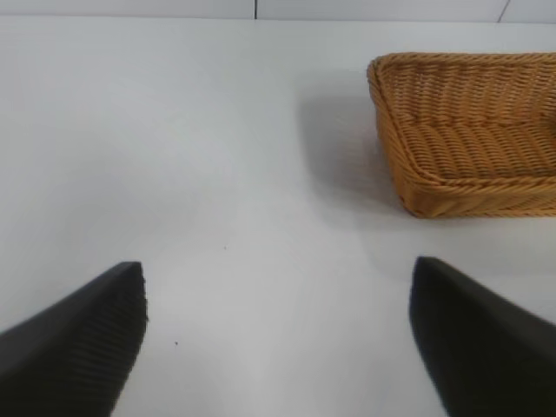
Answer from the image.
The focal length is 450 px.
Kindly provide the distance between point (380, 75) and point (538, 76). [cm] Tell me briefly.
Going straight from point (380, 75) to point (538, 76) covers 20.2 cm.
In this picture, how far from the camera is point (229, 54)? [cm] Tell me briefly.
Point (229, 54) has a depth from the camera of 62.8 cm.
For this image, determine the depth of point (382, 47). [cm] Tell me briefly.
The depth at point (382, 47) is 66.7 cm.
